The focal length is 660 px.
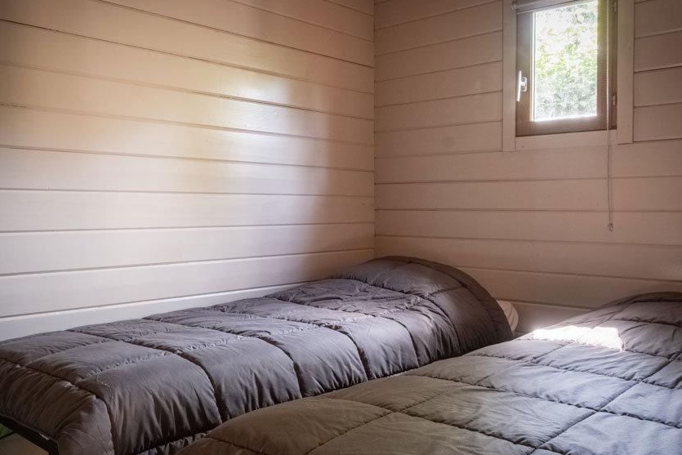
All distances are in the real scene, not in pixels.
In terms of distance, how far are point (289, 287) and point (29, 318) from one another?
134 cm

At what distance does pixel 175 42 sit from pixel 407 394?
1899 millimetres

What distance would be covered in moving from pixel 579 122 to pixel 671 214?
58 cm

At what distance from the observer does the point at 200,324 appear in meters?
2.43

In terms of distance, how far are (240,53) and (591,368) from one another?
209cm

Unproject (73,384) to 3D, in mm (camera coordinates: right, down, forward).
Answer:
(-717, 419, 1723)

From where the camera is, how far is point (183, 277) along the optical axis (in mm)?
2854

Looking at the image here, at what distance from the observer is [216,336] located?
221 cm

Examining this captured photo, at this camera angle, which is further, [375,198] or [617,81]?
[375,198]

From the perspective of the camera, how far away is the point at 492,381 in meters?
1.77

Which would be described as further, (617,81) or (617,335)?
(617,81)

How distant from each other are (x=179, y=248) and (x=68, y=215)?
0.53 m

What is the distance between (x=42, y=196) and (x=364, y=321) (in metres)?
1.29

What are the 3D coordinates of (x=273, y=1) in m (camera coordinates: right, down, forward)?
(-0.34, -1.12, 3.28)

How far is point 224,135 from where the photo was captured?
3033 millimetres

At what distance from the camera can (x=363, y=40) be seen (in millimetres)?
3837

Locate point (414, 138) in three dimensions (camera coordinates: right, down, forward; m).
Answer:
(0.41, -0.50, 3.72)

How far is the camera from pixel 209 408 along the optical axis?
6.08 ft

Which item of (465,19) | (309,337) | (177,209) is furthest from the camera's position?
(465,19)

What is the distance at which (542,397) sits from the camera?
1.65 meters

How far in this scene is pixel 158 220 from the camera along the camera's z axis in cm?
276

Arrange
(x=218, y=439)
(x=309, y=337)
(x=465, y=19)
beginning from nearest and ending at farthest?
1. (x=218, y=439)
2. (x=309, y=337)
3. (x=465, y=19)
